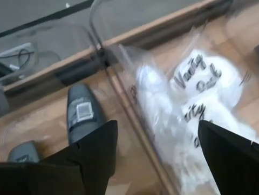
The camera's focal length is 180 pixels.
Tell which is farther away: the surface at (204, 122) or the wall near (125, 103). Answer: the wall near (125, 103)
What's the range from the camera to the surface at (190, 143)? Answer: 16.6 centimeters
how far away is the surface at (14, 100) from the camera in this shot Answer: 22.6 centimeters
